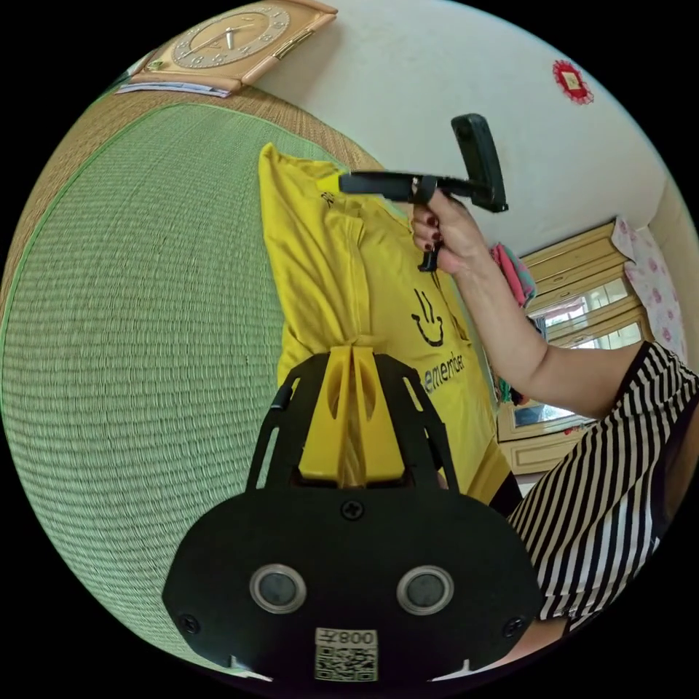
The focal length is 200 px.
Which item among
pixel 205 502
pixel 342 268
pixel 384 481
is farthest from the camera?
pixel 342 268

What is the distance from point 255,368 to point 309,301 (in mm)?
71

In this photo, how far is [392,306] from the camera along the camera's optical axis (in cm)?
29.3

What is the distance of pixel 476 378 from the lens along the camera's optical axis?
0.543 meters

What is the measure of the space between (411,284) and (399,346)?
0.536 feet

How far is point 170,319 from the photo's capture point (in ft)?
0.329

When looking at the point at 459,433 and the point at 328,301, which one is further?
the point at 459,433

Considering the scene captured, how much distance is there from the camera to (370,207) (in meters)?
0.338

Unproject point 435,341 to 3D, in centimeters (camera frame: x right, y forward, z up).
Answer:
(16.1, 37.6, 2.7)

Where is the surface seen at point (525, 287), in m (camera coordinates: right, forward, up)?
(1.097, 0.979, 0.429)

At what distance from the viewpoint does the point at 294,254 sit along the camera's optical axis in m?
0.173

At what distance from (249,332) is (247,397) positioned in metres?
0.048

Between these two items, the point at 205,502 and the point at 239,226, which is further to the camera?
the point at 239,226

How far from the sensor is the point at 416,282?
0.386 metres

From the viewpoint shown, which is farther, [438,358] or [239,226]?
[438,358]

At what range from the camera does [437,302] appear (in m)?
0.445

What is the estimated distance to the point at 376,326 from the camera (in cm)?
24.5

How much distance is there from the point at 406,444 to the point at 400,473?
0.039ft

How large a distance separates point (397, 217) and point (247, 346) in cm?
50.0

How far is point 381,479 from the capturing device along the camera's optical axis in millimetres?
61

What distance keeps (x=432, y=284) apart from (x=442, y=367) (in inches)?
8.57

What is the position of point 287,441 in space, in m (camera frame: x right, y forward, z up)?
(-0.024, 0.070, -0.032)

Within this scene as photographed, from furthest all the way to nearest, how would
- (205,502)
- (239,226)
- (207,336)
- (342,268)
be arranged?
(342,268) > (239,226) > (207,336) > (205,502)
